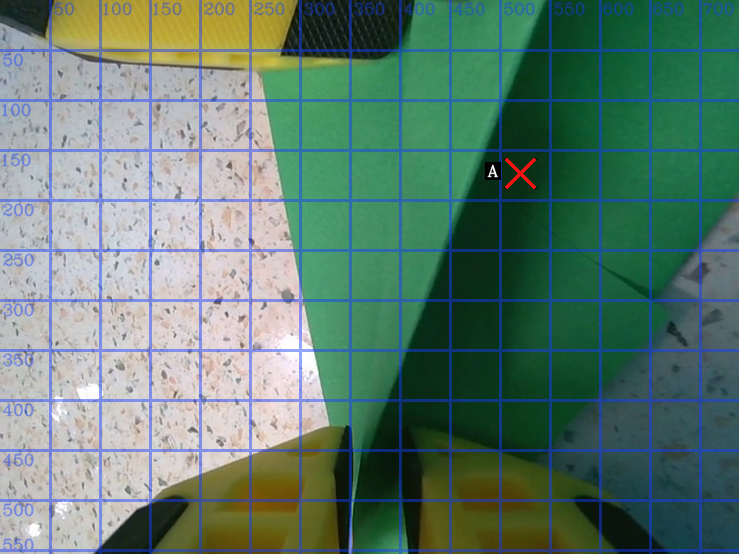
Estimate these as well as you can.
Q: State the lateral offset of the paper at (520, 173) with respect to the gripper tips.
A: Right by 2.4 centimetres.
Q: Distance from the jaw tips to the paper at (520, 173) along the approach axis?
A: ~0.9 centimetres.
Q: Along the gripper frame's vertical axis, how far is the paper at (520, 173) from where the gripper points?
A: Up by 5.5 centimetres.
